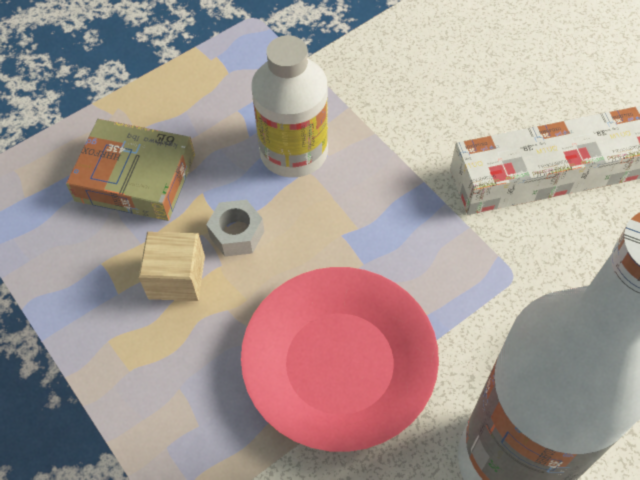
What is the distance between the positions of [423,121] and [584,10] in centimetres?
20.9

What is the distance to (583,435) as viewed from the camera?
1.288 ft

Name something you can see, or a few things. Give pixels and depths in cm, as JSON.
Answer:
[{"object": "plate", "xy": [340, 359], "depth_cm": 60.2}, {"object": "block", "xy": [172, 266], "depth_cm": 60.3}]

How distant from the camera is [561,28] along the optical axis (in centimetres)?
77.0

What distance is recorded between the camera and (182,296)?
0.62 meters

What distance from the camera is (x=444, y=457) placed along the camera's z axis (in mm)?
569

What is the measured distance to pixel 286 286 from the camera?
2.015 ft

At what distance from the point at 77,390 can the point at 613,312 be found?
40.4 centimetres

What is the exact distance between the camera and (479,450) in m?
0.50

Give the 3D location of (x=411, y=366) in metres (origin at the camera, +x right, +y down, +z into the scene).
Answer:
(0.066, 0.091, 0.591)

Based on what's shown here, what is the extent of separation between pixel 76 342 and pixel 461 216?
31.8 centimetres

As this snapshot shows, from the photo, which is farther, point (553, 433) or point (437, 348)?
point (437, 348)

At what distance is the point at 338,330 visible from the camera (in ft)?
2.01

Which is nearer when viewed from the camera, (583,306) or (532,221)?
(583,306)

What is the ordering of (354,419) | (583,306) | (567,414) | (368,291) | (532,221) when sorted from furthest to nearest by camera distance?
(532,221) → (368,291) → (354,419) → (567,414) → (583,306)

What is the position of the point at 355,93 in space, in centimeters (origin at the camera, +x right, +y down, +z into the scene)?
(3.2, -13.1, 73.4)

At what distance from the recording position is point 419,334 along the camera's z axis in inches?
23.52

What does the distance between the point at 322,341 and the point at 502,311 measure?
0.458ft
